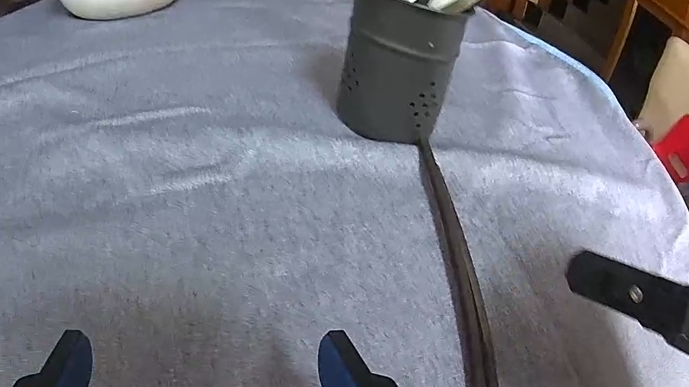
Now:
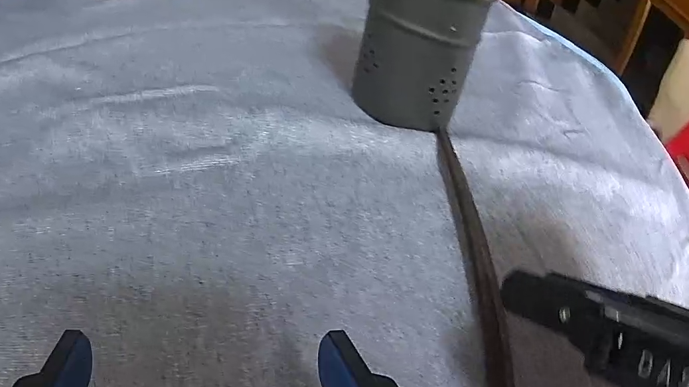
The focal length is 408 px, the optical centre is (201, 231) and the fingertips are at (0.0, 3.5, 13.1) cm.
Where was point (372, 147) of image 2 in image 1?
[356, 161]
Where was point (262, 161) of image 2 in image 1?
[251, 179]
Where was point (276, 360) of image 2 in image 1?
[267, 365]
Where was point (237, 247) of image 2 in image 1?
[228, 260]
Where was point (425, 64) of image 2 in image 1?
[405, 79]
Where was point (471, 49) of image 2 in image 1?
[450, 64]
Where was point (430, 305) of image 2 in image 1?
[413, 310]
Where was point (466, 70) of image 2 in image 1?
[446, 84]
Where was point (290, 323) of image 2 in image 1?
[279, 330]
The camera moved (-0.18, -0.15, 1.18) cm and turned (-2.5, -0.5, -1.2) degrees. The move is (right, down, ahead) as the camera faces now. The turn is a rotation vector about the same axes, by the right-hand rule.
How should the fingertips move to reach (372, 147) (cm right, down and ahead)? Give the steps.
In image 1: (356, 161)
Lens distortion: too large to triangulate
Depth ≈ 22.2 cm
Right of the camera ≈ 10.1 cm
Down from the camera ≈ -5.0 cm
From the fingertips = (right, down, depth) - fingertips = (10.1, -5.0, 22.2) - (0.0, 3.5, 13.1) = (10.1, -8.5, 9.1) cm
Between the fingers? no
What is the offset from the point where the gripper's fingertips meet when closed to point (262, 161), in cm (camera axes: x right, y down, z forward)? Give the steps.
In image 1: (251, 179)
Lens distortion: small
With the camera's turn undone = (251, 179) rotated by (2.5, 0.5, 1.2) degrees = (256, 162)
Parallax in x = 256 - 262 = -6 px, too small to triangulate
Depth ≈ 21.6 cm
Right of the camera = (x - centre x) × depth / focal length = (262 - 201) × 21.6 / 408 = 3.2 cm
Down from the camera = (y - centre y) × depth / focal length = (161 - 231) × 21.6 / 408 = -3.7 cm
From the fingertips = (right, down, depth) - fingertips = (3.2, -3.7, 21.6) - (0.0, 3.5, 13.1) = (3.2, -7.2, 8.5) cm
Between the fingers? no
